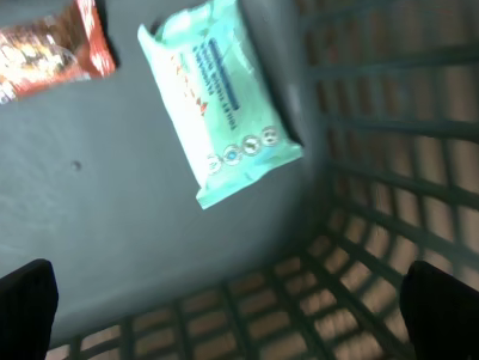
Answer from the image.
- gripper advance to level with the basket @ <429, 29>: 11 cm
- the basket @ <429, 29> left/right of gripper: right
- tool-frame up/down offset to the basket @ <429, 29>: up: 4 cm
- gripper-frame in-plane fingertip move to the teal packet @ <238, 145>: right: 1 cm; down: 5 cm
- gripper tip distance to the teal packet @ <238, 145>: 18 cm
